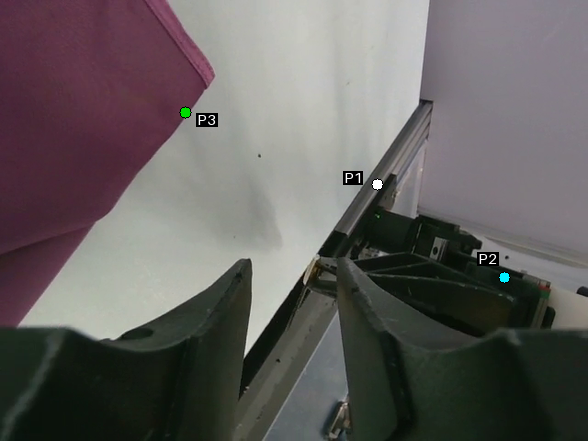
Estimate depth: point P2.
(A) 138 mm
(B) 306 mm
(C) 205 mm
(C) 205 mm
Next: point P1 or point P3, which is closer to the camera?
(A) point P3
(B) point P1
(A) point P3
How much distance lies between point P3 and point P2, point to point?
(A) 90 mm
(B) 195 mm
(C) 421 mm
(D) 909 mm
(B) 195 mm
